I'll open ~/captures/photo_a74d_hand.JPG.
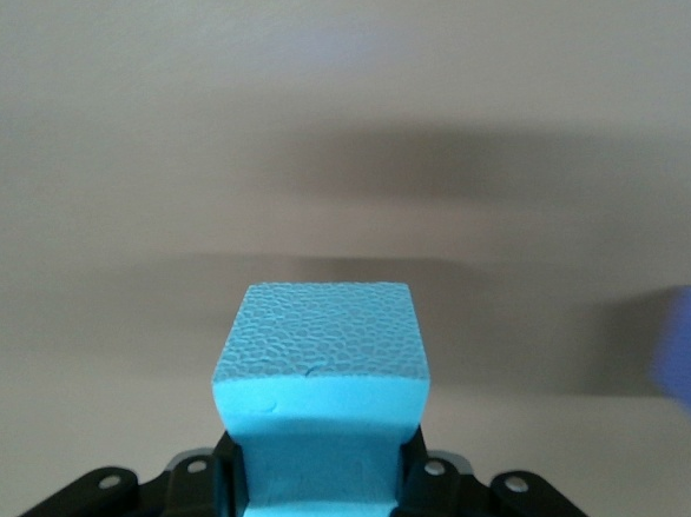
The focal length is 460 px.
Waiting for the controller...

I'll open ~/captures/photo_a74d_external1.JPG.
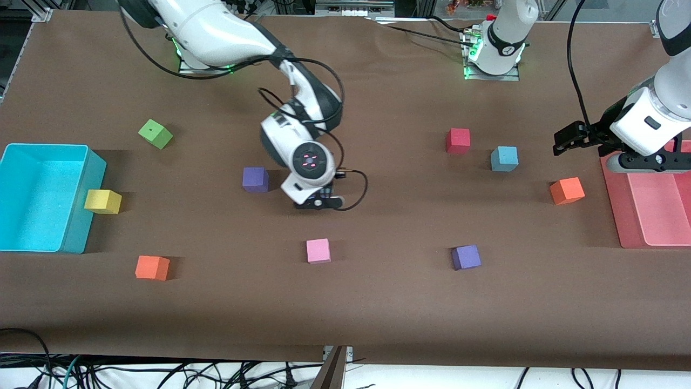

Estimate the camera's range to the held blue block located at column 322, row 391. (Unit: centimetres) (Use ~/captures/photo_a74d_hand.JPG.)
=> About 11.8 cm.
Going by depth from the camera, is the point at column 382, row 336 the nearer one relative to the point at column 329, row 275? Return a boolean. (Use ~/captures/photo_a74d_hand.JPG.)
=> true
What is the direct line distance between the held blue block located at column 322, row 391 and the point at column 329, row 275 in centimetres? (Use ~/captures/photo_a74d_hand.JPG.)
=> That's roughly 11.7 cm.
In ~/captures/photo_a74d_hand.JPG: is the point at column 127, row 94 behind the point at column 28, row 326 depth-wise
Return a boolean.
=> false
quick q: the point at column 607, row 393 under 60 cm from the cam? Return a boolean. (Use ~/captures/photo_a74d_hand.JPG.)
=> true
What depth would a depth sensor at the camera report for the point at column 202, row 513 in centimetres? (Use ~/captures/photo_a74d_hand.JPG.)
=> Estimated at 9.2 cm.
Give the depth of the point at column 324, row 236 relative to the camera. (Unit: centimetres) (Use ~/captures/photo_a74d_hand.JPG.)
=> Approximately 22.4 cm.
